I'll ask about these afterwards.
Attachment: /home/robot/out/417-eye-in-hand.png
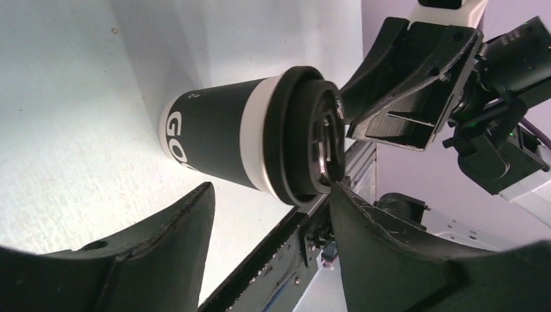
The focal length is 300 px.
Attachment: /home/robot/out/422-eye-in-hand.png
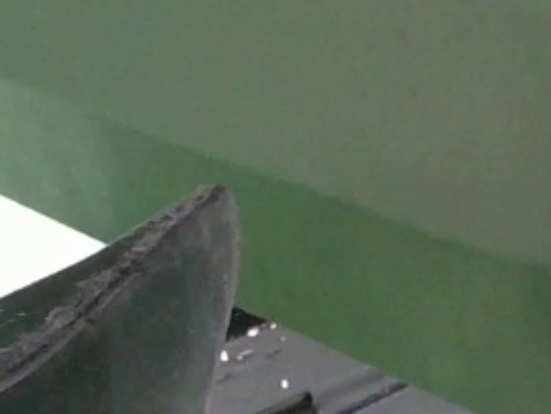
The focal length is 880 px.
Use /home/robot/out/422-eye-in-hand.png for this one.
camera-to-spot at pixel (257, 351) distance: 0.434 m
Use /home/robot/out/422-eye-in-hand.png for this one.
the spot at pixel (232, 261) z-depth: 0.153 m
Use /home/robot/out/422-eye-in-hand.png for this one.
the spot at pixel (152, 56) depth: 0.187 m
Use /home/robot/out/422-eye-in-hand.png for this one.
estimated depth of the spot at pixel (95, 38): 0.195 m
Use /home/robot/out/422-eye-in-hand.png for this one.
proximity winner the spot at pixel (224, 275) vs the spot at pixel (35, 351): The spot at pixel (35, 351)
